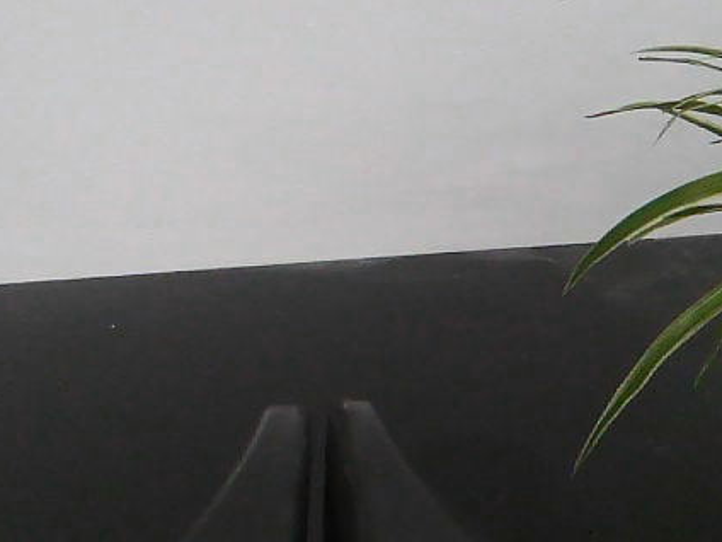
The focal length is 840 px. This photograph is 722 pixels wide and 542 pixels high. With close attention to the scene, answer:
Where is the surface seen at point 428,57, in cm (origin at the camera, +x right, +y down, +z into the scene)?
(6.9, -22.0, 86.2)

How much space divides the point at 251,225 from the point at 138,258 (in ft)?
0.418

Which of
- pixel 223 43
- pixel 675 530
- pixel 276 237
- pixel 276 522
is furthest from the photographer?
pixel 276 237

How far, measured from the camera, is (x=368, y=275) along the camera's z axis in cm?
87.7

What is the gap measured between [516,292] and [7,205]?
0.532 metres

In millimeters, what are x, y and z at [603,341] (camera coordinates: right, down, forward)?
(209, 61, 740)

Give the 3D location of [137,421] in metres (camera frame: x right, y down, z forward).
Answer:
(-0.171, 0.115, 0.632)

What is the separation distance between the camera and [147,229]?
35.01 inches

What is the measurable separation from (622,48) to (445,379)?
0.434 m

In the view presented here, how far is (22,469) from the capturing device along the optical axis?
1.907ft

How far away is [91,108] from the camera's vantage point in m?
0.833

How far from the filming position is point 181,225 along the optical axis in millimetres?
892

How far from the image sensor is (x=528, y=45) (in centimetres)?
87.3

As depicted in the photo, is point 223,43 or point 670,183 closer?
point 223,43

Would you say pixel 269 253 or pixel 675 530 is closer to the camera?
pixel 675 530

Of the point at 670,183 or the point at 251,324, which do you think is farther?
the point at 670,183

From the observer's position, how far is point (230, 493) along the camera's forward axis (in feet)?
0.301

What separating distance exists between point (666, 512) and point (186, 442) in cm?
32.4

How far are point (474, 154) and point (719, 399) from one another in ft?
1.220

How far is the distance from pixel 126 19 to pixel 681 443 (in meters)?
0.615

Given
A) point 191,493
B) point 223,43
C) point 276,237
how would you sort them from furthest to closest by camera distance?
1. point 276,237
2. point 223,43
3. point 191,493

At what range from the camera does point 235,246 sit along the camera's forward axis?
90.9 cm

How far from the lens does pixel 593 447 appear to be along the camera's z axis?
1.958 ft
